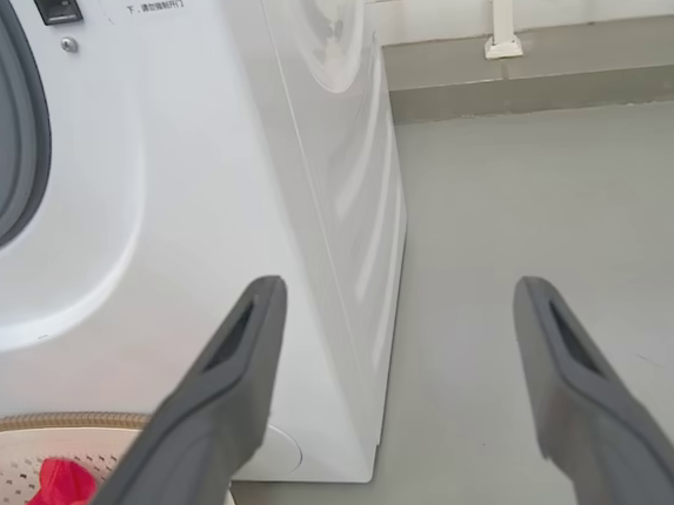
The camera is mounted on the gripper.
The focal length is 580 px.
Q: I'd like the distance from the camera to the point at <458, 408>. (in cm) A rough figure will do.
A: The range from the camera to the point at <458, 408> is 62 cm.
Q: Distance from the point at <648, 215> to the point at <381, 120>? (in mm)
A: A straight line from the point at <381, 120> to the point at <648, 215> would be 411 mm long.
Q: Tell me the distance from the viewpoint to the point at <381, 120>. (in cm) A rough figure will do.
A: Looking through the camera, the point at <381, 120> is about 67 cm away.
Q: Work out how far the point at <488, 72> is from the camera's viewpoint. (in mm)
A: Looking through the camera, the point at <488, 72> is about 1048 mm away.
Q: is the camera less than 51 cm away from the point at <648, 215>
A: Nope.
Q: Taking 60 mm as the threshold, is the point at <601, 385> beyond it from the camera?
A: Yep.
